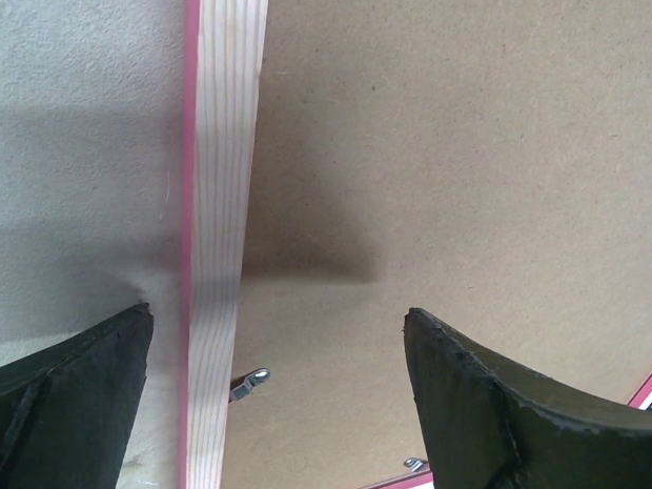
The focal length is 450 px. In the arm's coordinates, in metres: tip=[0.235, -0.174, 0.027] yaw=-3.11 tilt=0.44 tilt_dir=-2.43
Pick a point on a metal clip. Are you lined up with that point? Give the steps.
Metal clip: at (241, 386)
Where the gripper would land: (268, 294)
Gap right in the picture ≈ -0.012 m
Gap up in the picture ≈ -0.045 m
Picture right, in the arm's axes = (cos(yaw), sin(yaw)) = (cos(-3.11), sin(-3.11)) = (-1.000, -0.032)
Picture up, in the arm's axes = (-sin(yaw), cos(yaw)) = (0.032, -1.000)
Move = gap right · picture right + gap up · picture up = -0.012 · (-1.000, -0.032) + (-0.045) · (0.032, -1.000) = (0.011, 0.045) m
New position = tip + move = (0.235, -0.174) + (0.011, 0.045) = (0.246, -0.129) m
Length of the move = √(0.011² + 0.045²) = 0.046 m
Lined up (within 0.02 m)? 0.046 ≥ 0.02, so no
